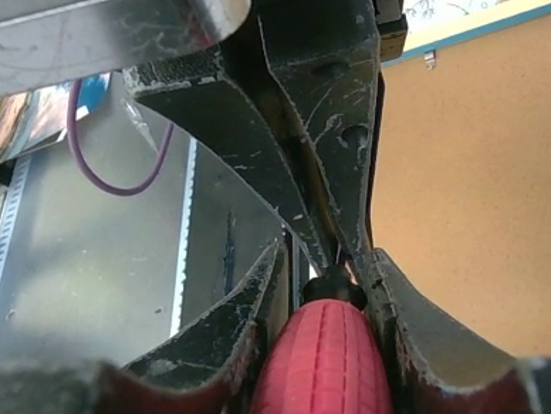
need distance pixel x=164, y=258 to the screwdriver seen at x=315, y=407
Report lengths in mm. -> About 486 millimetres apart.
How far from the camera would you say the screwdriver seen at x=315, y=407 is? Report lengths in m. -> Maybe 0.084 metres.
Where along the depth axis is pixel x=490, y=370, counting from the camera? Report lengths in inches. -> I'd estimate 2.7 inches.
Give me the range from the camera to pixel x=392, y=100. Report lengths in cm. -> Roughly 44.1 centimetres from the viewpoint.
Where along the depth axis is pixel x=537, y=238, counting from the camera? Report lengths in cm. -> I'd say 32.5 centimetres.
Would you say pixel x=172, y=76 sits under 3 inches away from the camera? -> no
